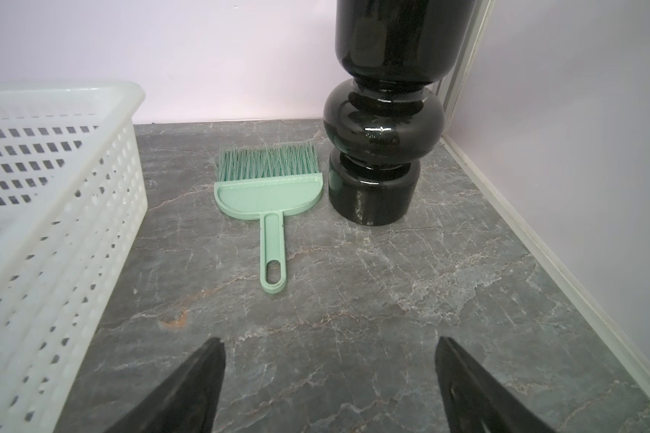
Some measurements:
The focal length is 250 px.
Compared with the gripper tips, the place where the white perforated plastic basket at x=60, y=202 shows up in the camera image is higher.
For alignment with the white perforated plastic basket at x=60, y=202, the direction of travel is left.
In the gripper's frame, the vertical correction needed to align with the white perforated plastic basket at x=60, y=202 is 0.040 m up.
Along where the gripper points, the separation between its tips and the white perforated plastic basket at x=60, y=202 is 0.043 m.
